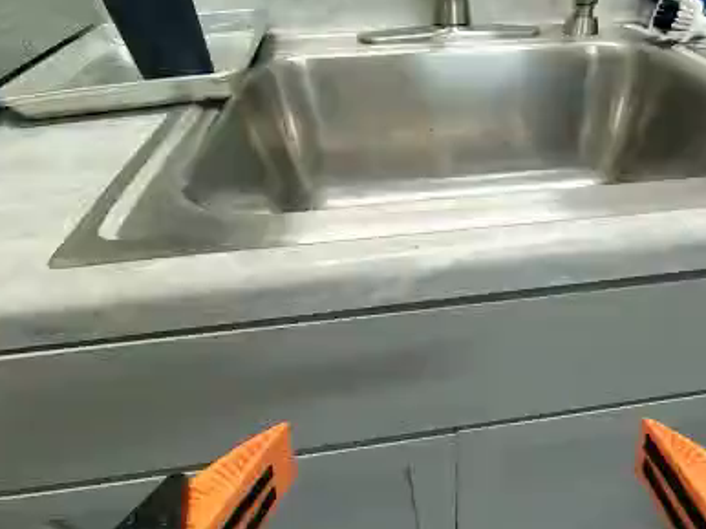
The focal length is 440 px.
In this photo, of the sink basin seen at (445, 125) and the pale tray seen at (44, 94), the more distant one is the sink basin.
